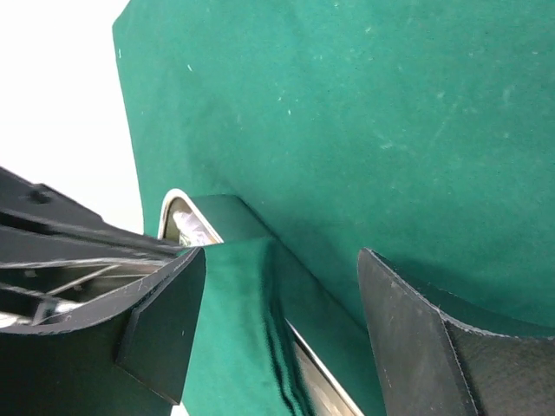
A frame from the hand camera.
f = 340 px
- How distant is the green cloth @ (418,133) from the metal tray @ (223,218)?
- About 0.127 meters.
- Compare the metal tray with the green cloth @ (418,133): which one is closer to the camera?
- The green cloth.
